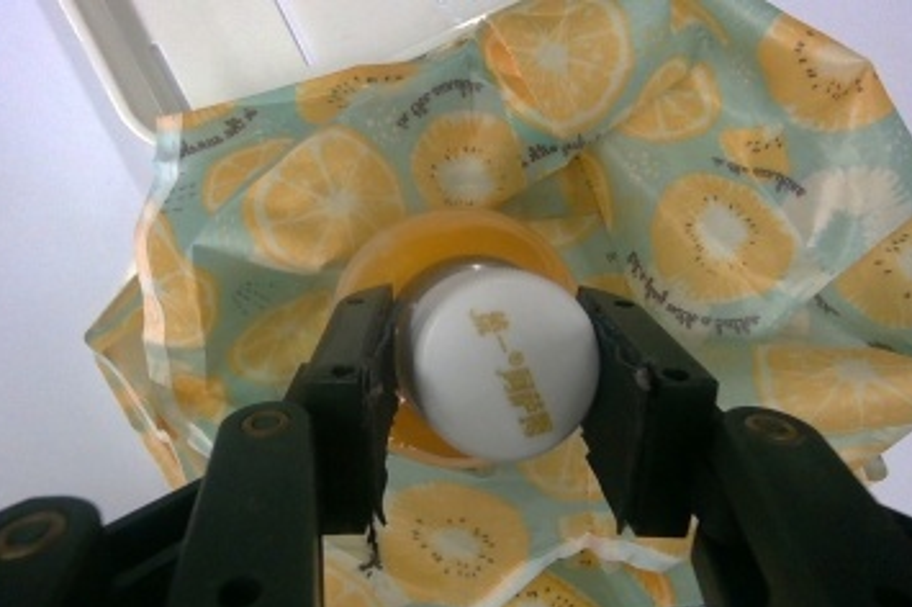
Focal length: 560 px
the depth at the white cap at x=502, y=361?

8.9cm

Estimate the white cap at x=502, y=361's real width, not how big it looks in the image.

3.2cm

